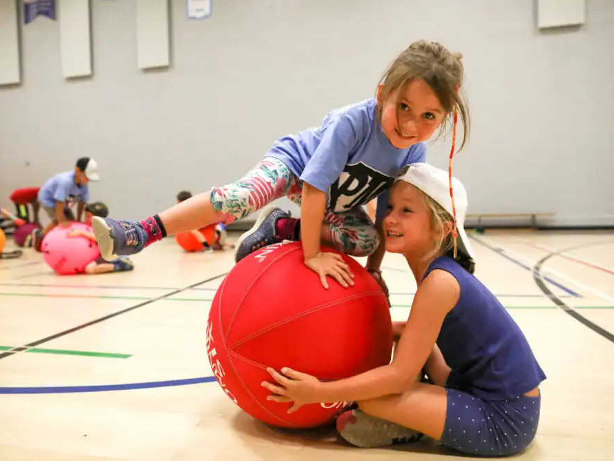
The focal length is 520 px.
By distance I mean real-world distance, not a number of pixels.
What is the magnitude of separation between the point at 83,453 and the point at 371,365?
0.85 meters

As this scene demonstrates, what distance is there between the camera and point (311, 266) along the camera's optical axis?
1.57 meters

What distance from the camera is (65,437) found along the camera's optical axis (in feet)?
5.08

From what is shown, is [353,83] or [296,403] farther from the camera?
[353,83]

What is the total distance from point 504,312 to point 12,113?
10.9 m

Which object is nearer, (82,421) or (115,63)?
(82,421)

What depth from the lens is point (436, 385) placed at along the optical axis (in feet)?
5.20

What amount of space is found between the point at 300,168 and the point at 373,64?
6.83 m

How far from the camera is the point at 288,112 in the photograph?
8.71 meters

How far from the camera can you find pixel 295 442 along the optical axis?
5.01 feet

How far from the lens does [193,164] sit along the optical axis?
29.7ft

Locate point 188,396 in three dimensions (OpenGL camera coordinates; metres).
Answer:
(-0.43, -0.60, -1.87)

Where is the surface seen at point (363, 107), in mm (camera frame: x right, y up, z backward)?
(196, 425, -1790)

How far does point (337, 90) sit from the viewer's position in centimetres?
852

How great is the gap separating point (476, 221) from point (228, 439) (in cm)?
751

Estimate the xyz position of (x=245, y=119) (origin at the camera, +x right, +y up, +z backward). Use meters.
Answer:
(-1.06, 1.91, -8.86)

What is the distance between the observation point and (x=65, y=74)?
31.1 ft

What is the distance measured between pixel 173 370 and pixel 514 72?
764 centimetres

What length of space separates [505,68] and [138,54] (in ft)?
20.2

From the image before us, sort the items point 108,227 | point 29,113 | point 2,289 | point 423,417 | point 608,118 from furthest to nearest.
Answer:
point 29,113 > point 608,118 > point 2,289 > point 108,227 > point 423,417

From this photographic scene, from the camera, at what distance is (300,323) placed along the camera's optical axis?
145 centimetres

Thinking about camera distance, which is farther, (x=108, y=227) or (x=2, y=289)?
(x=2, y=289)

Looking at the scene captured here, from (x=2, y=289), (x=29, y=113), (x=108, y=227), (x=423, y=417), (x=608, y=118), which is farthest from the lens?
(x=29, y=113)
